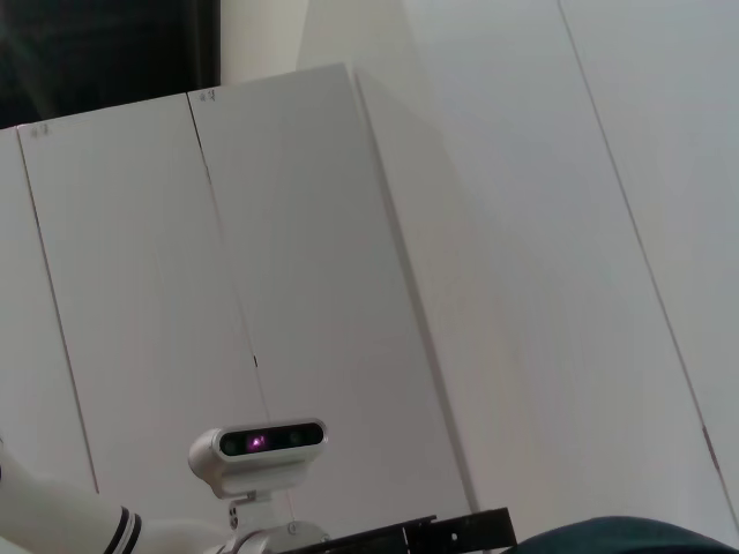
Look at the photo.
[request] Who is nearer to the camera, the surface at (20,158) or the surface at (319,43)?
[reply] surface at (20,158)
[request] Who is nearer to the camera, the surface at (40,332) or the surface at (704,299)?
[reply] surface at (704,299)
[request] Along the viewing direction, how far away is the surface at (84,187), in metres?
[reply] 1.50
